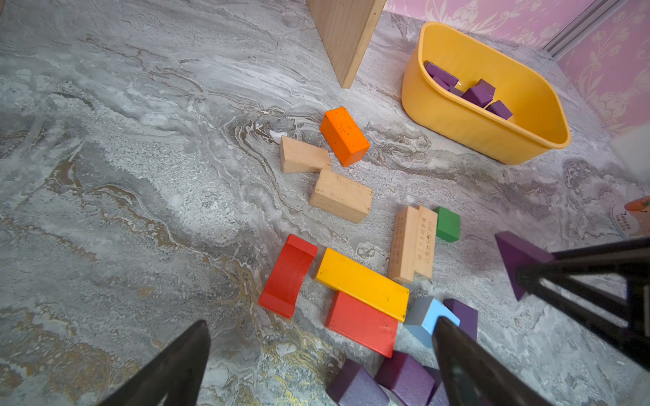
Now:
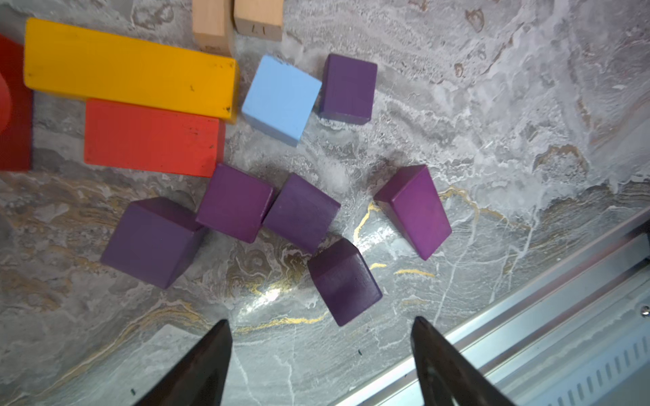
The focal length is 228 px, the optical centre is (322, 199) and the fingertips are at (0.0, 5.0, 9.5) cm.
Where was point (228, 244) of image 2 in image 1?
out of view
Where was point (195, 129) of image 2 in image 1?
[386, 323]
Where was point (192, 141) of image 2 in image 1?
[383, 330]
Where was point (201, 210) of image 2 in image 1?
[395, 382]
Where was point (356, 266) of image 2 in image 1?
out of view
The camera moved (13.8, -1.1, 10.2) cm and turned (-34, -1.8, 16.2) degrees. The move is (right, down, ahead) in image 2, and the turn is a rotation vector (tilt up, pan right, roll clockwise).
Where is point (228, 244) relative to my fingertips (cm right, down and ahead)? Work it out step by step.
In image 1: out of view, so can't triangulate
Depth by eye ≈ 13.9 cm
Right of the camera ≈ -5.8 cm
Down from the camera ≈ 2.6 cm
Offset = (right, down, depth) - fingertips = (-5.8, 2.6, 13.9) - (0.0, 5.0, 9.5) = (-5.8, -2.4, 4.4) cm
Between the fingers? no
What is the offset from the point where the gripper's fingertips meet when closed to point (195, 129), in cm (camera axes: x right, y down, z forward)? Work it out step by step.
In image 1: (386, 323)
Lens distortion: small
Corrected for the turn = (386, 323) rotated by (34, 1.8, -16.2) degrees = (398, 158)
Shift in x = 398 - 195 = 203 px
Pixels from centre = 398 - 322 = 76 px
Depth = (focal length × move right - pixels from centre × move ahead) / shift = (228 × 13.8 - 76 × 10.2) / 203 = (3146.4 - 775.2) / 203 = 2371.2 / 203 = 11.7 cm
Right of the camera ≈ -6.5 cm
Down from the camera ≈ -3.4 cm
Offset = (right, down, depth) - fingertips = (-6.5, -3.4, 11.7) - (0.0, 5.0, 9.5) = (-6.5, -8.4, 2.2) cm
Between the fingers? no
